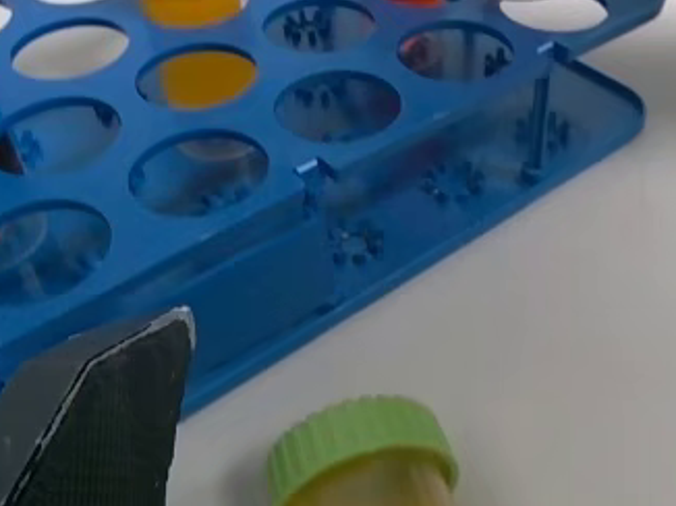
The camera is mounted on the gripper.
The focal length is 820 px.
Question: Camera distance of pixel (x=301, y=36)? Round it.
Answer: 23cm or so.

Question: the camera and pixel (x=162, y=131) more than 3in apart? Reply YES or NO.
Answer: YES

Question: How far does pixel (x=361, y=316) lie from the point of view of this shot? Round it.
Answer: Looks like 20cm.

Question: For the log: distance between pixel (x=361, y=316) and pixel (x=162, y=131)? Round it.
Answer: I get 6cm.

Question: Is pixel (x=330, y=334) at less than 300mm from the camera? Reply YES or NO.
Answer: YES

